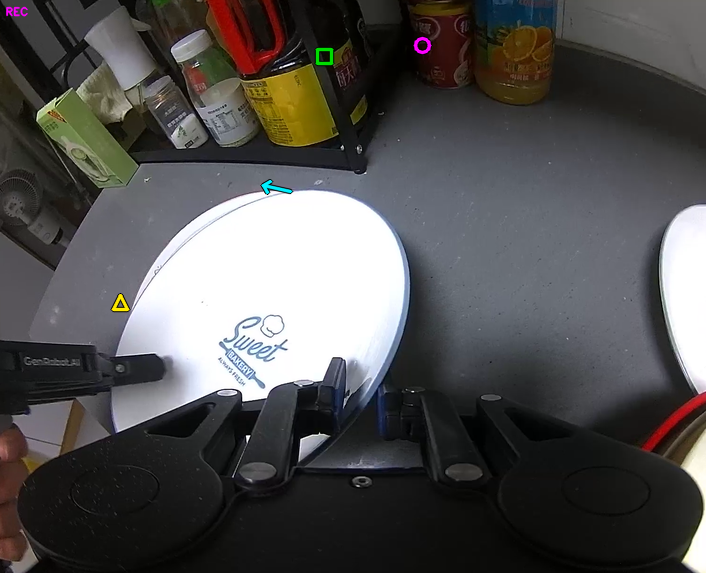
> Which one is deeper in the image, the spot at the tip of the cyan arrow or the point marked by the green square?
The spot at the tip of the cyan arrow.
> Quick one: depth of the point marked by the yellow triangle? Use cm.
28.8 cm.
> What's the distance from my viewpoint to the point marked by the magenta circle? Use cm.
27.7 cm.
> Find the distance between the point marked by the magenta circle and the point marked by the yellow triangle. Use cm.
38.9 cm.
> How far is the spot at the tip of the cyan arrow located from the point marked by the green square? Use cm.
14.4 cm.
